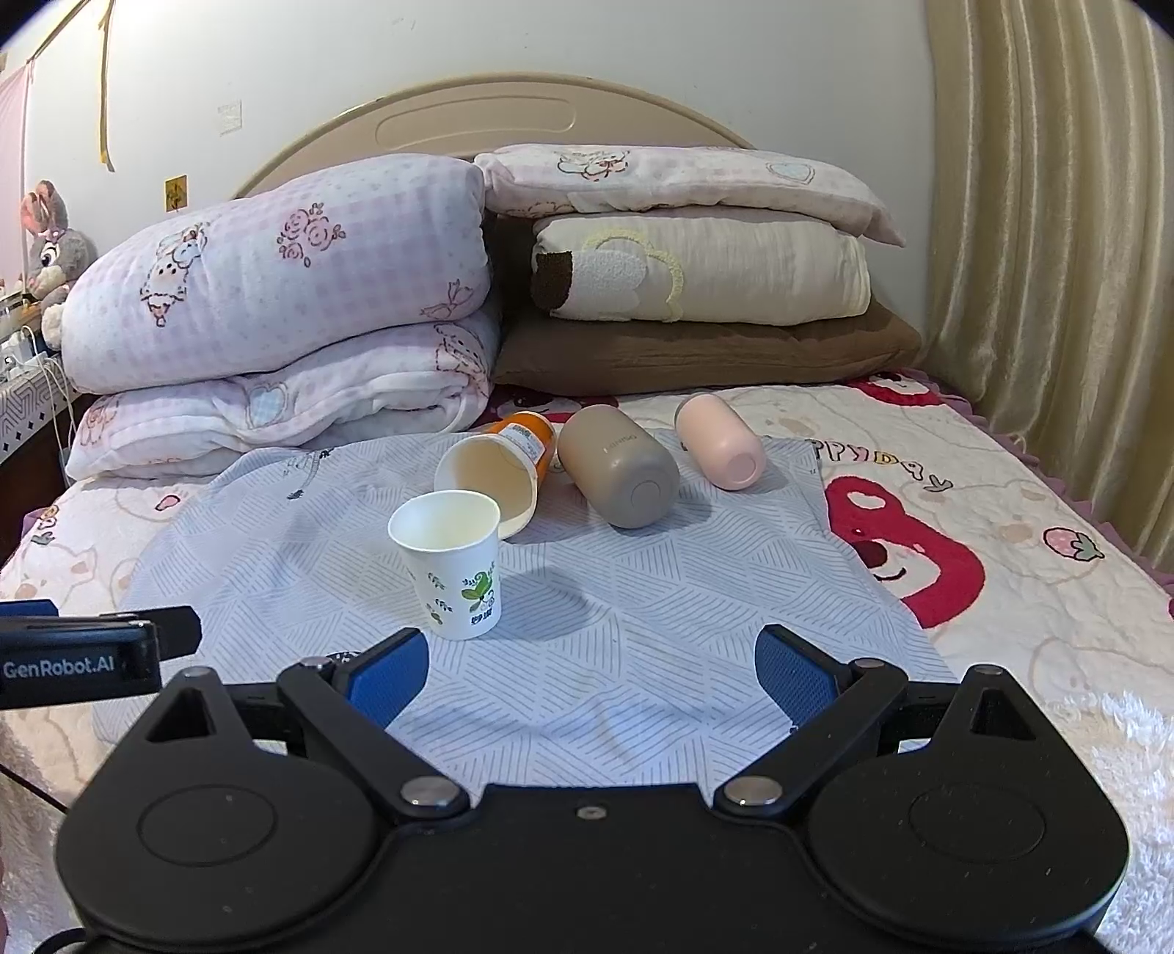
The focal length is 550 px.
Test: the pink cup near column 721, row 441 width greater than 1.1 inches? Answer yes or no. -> yes
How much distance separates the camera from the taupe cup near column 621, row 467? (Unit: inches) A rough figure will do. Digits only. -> 16
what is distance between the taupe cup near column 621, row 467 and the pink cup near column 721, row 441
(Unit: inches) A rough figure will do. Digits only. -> 4
